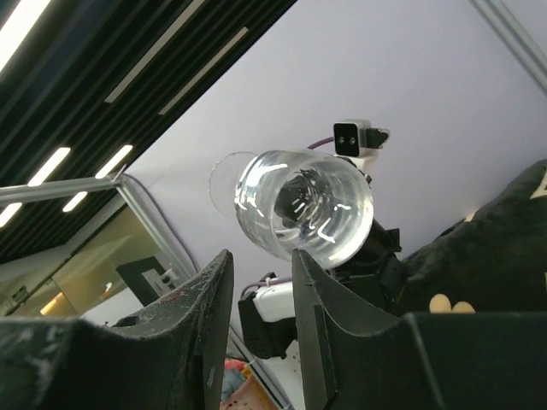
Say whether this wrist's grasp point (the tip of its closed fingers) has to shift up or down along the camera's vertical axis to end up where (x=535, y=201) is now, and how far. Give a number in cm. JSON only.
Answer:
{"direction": "up", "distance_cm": 3.2}

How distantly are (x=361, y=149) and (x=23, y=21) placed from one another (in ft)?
6.134

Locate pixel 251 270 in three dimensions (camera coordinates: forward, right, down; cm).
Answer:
(98.6, -6.4, 18.4)

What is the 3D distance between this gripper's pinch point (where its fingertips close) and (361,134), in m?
0.277

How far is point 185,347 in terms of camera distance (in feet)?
0.196

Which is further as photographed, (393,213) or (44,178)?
(44,178)

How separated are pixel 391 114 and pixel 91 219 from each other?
165.42 inches

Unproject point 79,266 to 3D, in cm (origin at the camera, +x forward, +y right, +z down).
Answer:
(424.1, -247.1, 74.5)

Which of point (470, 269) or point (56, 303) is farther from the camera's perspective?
point (56, 303)

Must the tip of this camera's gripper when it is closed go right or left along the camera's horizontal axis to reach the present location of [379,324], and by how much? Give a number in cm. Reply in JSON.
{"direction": "right", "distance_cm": 2.5}

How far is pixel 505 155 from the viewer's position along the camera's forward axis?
0.747m

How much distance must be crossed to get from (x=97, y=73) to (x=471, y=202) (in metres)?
2.363

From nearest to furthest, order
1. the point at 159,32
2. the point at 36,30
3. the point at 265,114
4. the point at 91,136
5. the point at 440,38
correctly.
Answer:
the point at 440,38
the point at 265,114
the point at 36,30
the point at 159,32
the point at 91,136

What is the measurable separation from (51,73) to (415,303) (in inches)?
90.03

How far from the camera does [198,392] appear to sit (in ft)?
0.233

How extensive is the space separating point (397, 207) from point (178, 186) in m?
0.623

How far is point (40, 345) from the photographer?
32mm

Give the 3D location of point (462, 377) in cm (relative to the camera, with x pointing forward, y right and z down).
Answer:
(3.1, 1.7, 1.6)

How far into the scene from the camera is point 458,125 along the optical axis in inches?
30.06

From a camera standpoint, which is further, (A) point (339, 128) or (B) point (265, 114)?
(B) point (265, 114)

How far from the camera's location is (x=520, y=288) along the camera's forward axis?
1.914 ft

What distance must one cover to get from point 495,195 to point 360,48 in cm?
46.7

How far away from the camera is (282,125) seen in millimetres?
881

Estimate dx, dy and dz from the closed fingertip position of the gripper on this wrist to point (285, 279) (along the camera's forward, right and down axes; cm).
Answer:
(39.9, 2.4, 9.8)

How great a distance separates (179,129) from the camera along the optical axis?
3.190 ft

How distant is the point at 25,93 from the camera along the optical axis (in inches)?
77.47

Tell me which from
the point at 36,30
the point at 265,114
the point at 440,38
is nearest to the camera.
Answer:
the point at 440,38
